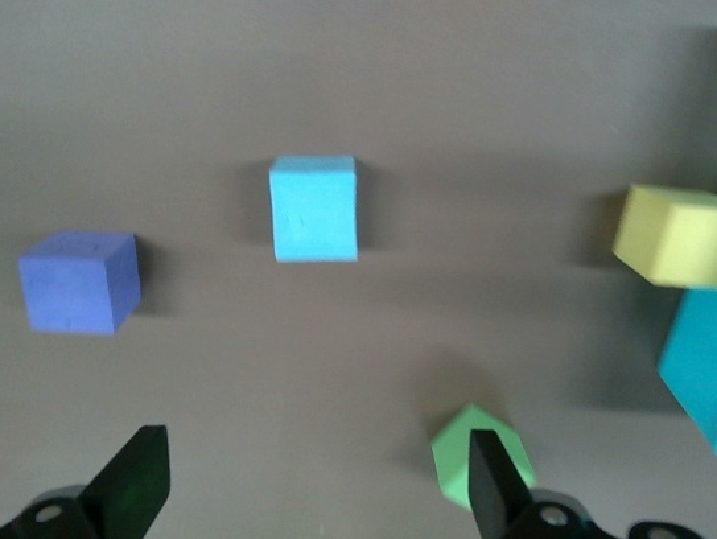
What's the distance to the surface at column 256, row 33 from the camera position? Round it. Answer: 36 centimetres.
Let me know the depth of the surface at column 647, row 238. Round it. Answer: 38 centimetres.
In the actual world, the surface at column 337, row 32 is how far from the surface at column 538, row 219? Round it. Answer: 21 centimetres.
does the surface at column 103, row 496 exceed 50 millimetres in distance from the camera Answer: Yes.
